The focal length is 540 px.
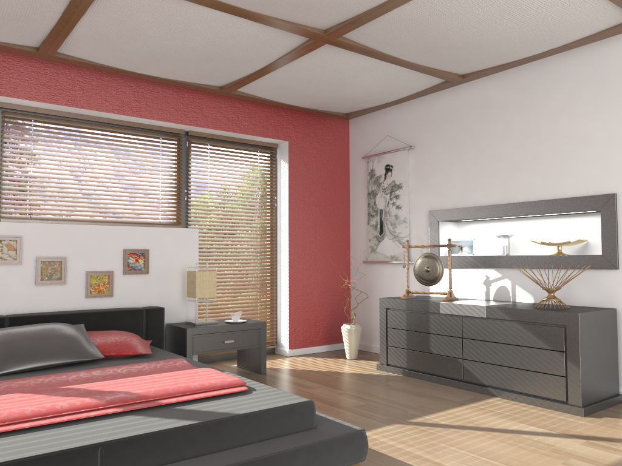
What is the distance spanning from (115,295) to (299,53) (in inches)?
89.5

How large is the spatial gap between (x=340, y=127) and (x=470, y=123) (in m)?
1.57

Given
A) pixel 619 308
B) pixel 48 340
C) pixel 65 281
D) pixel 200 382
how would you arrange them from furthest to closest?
pixel 65 281, pixel 619 308, pixel 48 340, pixel 200 382

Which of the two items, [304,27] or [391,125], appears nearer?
[304,27]

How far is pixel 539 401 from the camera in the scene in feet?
11.1

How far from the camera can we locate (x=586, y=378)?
3.25 metres

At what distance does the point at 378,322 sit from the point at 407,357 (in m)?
1.07

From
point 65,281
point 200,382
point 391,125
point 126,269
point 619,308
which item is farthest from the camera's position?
point 391,125

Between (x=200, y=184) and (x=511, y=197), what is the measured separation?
2684 mm

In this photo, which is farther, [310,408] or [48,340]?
[48,340]

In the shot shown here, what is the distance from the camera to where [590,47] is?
3.78 meters

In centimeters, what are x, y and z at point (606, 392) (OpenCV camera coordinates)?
(186, 101, 340)

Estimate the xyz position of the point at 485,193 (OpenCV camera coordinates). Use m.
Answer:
(1.43, -0.32, 4.43)

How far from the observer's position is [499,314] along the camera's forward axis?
3657mm

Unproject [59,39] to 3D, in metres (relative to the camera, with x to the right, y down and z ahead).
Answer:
(-1.63, -1.25, 3.48)

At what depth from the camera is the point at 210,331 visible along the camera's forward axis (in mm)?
4127

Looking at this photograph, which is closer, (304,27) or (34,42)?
(304,27)

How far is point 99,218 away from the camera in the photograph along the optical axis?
4.42 m

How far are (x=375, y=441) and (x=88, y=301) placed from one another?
2418 millimetres

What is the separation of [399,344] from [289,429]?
2.23 metres

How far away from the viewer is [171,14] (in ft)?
10.2

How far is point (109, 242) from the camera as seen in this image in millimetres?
4130

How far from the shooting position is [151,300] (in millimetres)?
4310
